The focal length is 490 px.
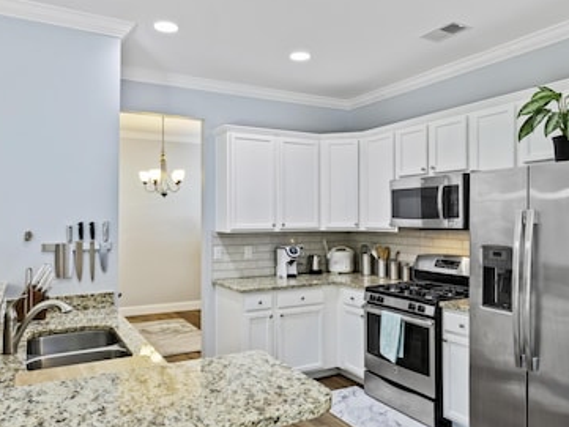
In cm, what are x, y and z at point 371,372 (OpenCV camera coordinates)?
(69, 126, 388)

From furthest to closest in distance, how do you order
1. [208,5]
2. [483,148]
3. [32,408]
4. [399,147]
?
[399,147], [483,148], [208,5], [32,408]

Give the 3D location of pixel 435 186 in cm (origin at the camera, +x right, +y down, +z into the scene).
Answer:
(112, -19, 365)

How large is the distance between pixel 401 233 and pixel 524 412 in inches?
84.8

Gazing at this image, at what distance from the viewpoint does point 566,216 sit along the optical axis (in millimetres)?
2392

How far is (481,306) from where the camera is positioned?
281 centimetres

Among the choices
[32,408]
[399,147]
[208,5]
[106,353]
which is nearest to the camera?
[32,408]

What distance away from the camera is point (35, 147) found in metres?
2.95

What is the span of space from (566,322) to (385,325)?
1430 millimetres

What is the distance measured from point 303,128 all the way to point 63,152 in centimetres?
255

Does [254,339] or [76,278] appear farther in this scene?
[254,339]

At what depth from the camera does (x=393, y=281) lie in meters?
4.35

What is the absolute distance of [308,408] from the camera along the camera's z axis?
100 cm

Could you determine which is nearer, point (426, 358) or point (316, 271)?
point (426, 358)

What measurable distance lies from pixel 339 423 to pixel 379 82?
2.95 m

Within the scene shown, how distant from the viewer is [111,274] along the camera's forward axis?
319cm

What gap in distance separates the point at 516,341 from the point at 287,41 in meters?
2.42

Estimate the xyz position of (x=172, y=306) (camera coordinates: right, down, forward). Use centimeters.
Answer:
(-178, 149, 777)

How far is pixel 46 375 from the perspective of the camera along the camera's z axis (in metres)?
1.83

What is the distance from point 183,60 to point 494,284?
2.77 metres

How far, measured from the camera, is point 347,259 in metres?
4.85

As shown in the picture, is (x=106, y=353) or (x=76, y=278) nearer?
(x=106, y=353)

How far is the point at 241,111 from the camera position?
4.63m
